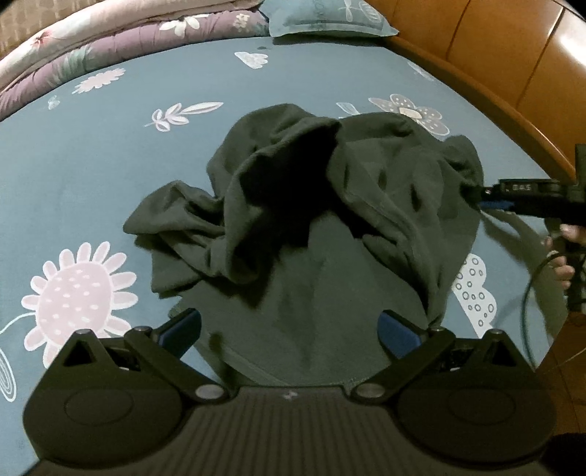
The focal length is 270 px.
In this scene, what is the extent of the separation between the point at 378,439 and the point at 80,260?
28.7cm

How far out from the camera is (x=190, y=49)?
559mm

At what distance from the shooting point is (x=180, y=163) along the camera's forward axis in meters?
0.297

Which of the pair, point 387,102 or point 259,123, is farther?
point 387,102

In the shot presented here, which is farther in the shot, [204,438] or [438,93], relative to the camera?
[438,93]

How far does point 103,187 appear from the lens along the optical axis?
26.9cm

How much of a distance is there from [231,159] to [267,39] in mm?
682

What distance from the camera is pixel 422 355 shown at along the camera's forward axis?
0.239 ft

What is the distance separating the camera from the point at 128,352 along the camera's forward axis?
0.079m

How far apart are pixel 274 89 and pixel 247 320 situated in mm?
404

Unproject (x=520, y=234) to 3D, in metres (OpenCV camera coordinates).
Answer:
(0.340, -0.020, 0.296)

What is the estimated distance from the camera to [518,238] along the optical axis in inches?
11.44

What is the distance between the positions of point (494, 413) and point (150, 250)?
262 mm

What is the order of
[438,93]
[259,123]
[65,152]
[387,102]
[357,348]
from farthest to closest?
[438,93]
[387,102]
[65,152]
[259,123]
[357,348]

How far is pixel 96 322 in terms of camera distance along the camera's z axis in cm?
18.5

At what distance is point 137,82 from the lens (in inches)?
17.15

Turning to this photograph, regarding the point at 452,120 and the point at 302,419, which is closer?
the point at 302,419

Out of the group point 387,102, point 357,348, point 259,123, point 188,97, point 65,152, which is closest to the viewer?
point 357,348

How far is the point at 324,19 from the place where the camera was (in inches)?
22.83

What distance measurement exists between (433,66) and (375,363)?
833mm

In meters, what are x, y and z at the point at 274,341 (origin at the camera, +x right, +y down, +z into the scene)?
(-0.011, 0.063, 0.176)

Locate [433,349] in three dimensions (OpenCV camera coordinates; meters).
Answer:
(0.046, 0.033, 0.076)

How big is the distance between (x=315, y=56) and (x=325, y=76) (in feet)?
0.484
